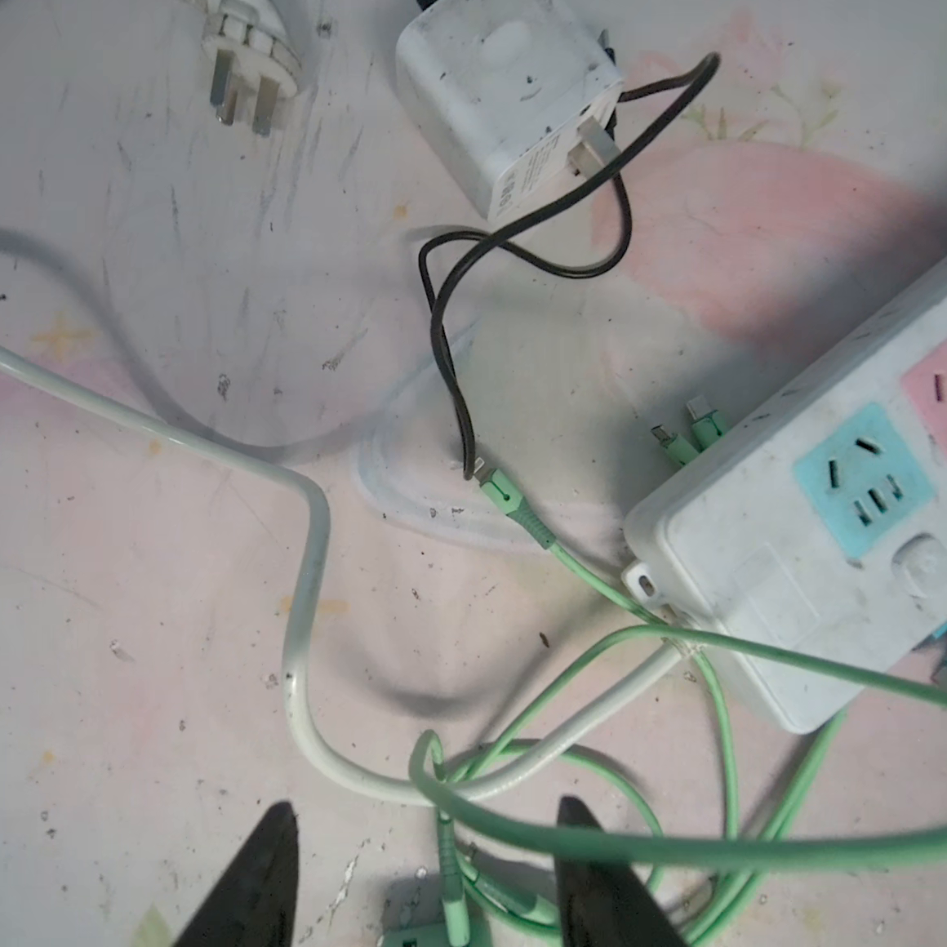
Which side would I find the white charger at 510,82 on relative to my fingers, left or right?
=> right
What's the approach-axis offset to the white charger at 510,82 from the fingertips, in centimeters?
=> 16.1cm
